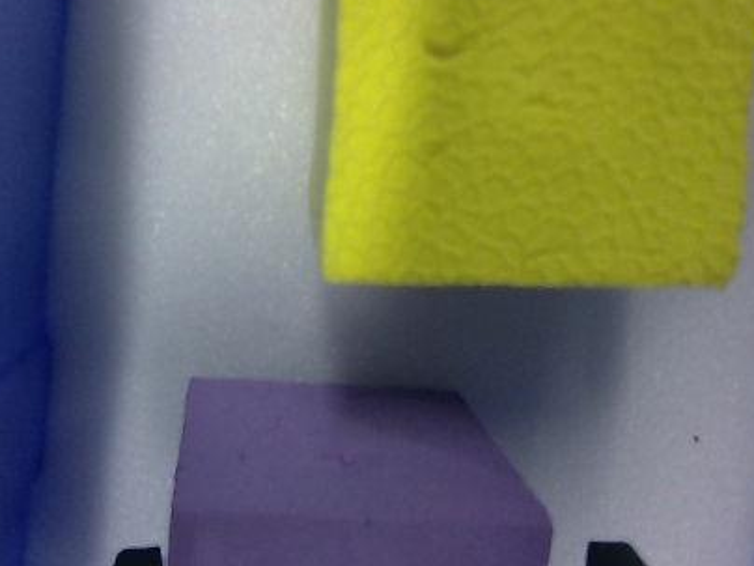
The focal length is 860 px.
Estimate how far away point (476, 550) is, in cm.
13.3
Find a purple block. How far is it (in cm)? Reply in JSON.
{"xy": [353, 538], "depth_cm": 13.2}
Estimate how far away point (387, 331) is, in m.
0.188
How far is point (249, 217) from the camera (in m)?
0.183
